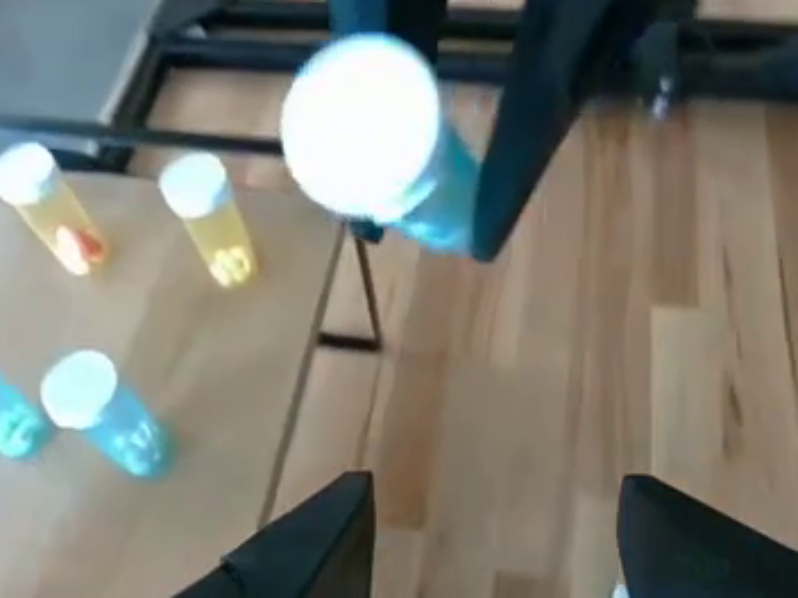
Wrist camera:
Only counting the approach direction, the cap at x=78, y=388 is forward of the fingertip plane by 14.1 centimetres.
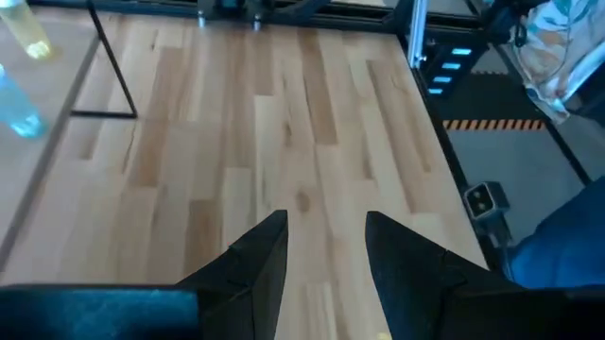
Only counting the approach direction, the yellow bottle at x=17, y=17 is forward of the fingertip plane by 23.8 centimetres.
